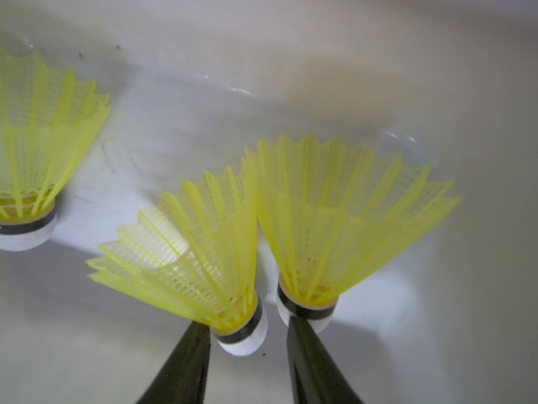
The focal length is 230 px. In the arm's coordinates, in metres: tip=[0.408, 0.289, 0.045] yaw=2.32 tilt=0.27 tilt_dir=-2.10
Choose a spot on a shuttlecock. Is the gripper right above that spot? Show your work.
Shuttlecock: at (16, 120)
Spot straight below the gripper: (250, 329)
Error right in the image: about -0.108 m
Error up in the image: about 0.081 m
Image right, in the arm's axes = (cos(yaw), sin(yaw)) = (cos(2.32), sin(2.32)) = (-0.681, 0.732)
Image up, in the arm's axes = (-sin(yaw), cos(yaw)) = (-0.732, -0.681)
Move = error right * image right + error up * image up = -0.108 * (-0.681, 0.732) + 0.081 * (-0.732, -0.681) = (0.014, -0.134) m
Goal = tip + move = (0.408, 0.289) + (0.014, -0.134) = (0.422, 0.155) m
Distance to move = sqrt(0.014^2 + (-0.134)^2) = 0.135 m
Lined up (within 0.02 m)? 0.135 >= 0.02, so no
